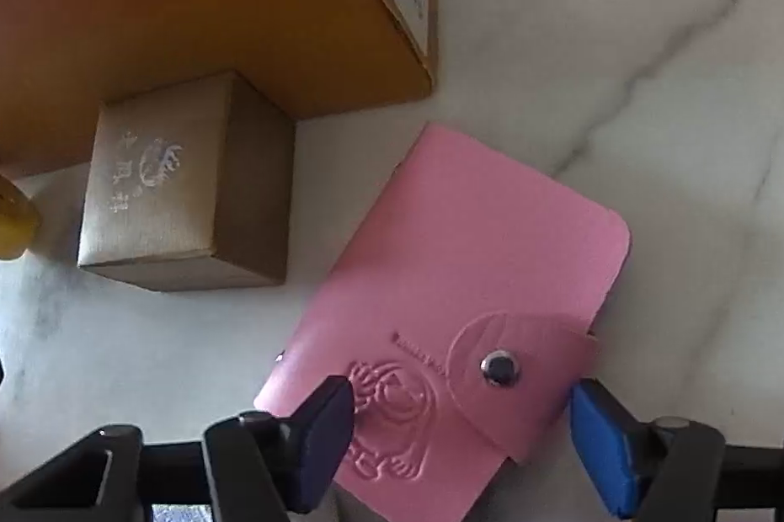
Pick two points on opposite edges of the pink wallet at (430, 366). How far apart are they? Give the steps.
True span ≈ 10.2 cm
Endpoints: (348, 494), (552, 178)
Span in the image = √((552 − 348)² + (494 − 178)²) = 376 px
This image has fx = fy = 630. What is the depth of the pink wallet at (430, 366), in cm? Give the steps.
Depth = focal length × true span ÷ span in the image = 630 × 10.2 ÷ 376 = 17.1 cm
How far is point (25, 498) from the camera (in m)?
0.062
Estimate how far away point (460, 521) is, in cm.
15.5
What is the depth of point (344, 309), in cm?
17.7
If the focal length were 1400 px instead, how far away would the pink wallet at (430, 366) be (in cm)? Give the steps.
Depth = focal length × true span ÷ span in the image = 1400 × 10.2 ÷ 376 = 38.0 cm
